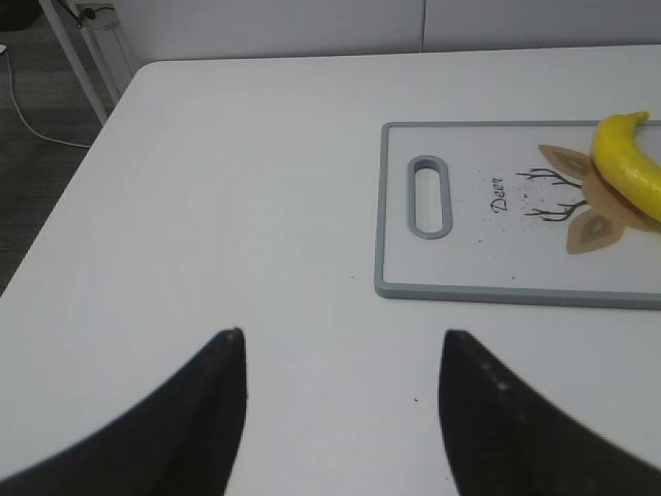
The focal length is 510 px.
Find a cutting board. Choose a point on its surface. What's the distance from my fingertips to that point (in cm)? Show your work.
Where the fingertips would meet: at (342, 369), depth ≈ 12.0 cm
Cutting board: at (454, 269), depth ≈ 42.3 cm
Ahead = object depth - fingertip depth = 42.3 - 12.0 = 30.3 cm
Right of the fingertips ≈ 9.9 cm
Down from the fingertips ≈ -0.2 cm
Distance = √(ahead² + right² + down²) = √(30.3² + 9.9² + (-0.2)²) = 31.9 cm
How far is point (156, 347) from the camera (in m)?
0.402
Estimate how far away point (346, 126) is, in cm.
57.4
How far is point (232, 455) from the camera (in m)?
0.110
